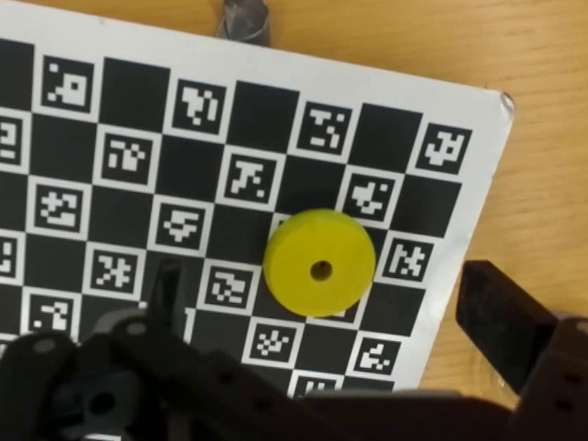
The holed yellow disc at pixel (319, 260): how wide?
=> 37 mm
